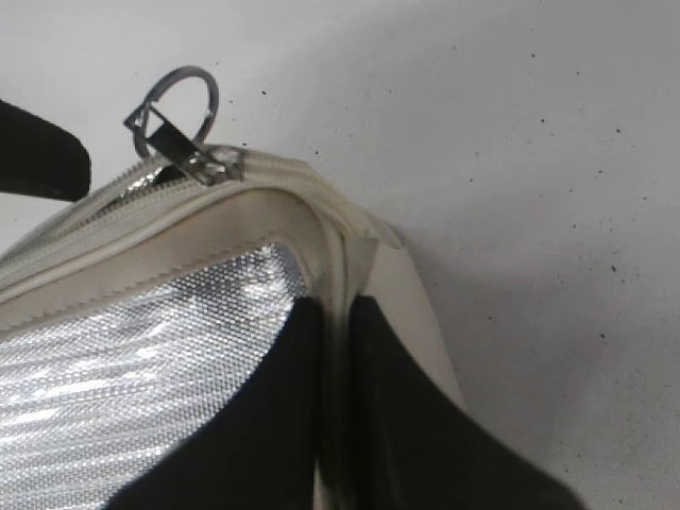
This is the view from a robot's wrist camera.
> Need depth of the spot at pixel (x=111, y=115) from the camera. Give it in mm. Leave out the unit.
273
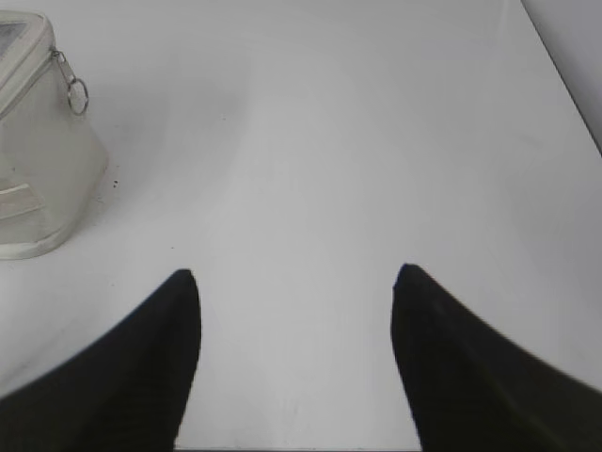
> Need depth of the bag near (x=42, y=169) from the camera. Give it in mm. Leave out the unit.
322
